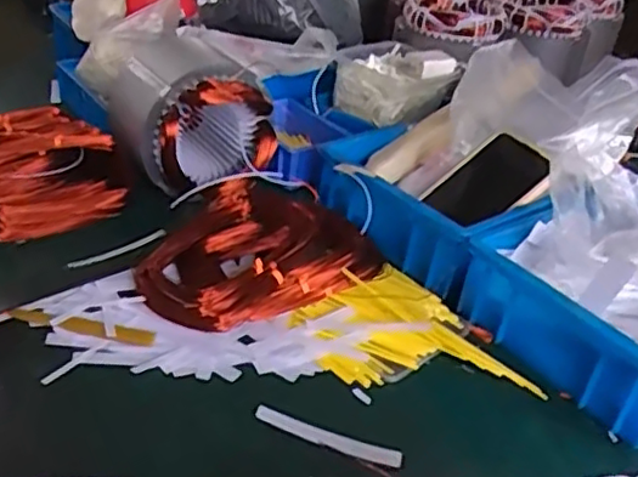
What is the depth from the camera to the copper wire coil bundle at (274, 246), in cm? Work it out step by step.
Edge pixels: (138, 293), (344, 218)
Real size across the view ≈ 20.9 cm
Apparent size = sqrt((344 - 138)^2 + (293 - 218)^2) = 219 px
Focal length ≈ 720 px
Distance from the camera = focal length * real size / apparent size = 720 * 20.9 / 219 = 68.7 cm
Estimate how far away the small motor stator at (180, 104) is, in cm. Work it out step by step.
Edge pixels: (113, 132), (260, 84)
Real size across the view ≈ 16.7 cm
Apparent size = sqrt((260 - 113)^2 + (132 - 84)^2) = 155 px
Distance from the camera = focal length * real size / apparent size = 720 * 16.7 / 155 = 77.6 cm
